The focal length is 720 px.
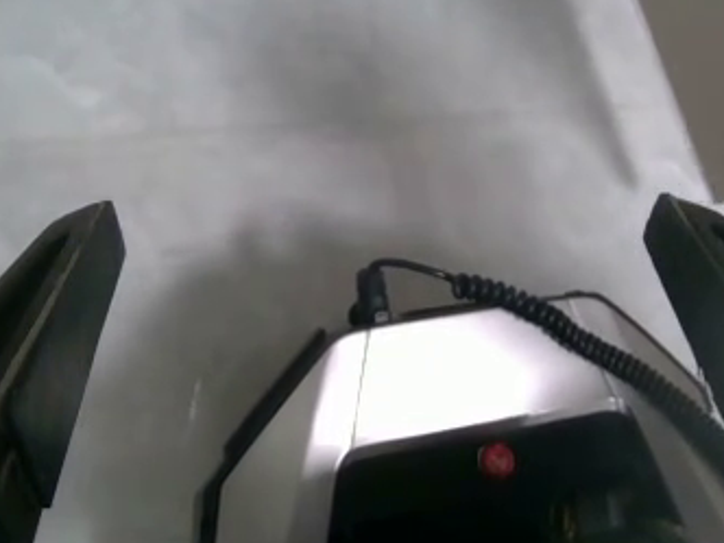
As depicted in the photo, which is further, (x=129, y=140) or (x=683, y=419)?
(x=129, y=140)

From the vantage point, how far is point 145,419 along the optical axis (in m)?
0.739

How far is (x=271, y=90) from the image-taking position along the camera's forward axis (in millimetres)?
807

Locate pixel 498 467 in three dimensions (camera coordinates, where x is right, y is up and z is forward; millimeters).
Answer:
(103, -152, 554)

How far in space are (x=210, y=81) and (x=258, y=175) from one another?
11.9 cm

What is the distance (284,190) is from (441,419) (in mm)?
354

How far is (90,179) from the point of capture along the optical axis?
0.741m

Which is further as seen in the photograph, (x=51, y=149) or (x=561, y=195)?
(x=561, y=195)

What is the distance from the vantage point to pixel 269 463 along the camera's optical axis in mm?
516

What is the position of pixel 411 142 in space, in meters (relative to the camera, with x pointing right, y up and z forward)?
(0.055, 0.152, 0.846)

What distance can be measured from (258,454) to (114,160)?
39.4 centimetres

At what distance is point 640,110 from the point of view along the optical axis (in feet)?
3.073

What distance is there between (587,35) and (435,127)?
10.14 inches

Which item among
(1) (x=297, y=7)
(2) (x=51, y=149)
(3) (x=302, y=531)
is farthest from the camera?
(1) (x=297, y=7)

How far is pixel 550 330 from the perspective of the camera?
1.901 feet

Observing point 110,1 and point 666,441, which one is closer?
point 666,441

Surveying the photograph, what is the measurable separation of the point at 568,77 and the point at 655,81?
129 millimetres

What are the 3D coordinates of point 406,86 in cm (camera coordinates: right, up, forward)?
(5.1, 22.2, 85.3)

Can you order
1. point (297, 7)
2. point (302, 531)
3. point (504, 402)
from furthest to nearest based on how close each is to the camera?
point (297, 7) > point (504, 402) > point (302, 531)

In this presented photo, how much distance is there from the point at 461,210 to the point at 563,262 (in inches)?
5.74

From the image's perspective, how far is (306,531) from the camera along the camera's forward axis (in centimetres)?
50.4

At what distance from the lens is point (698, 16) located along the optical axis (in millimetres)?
733

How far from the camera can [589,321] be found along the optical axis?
596 millimetres
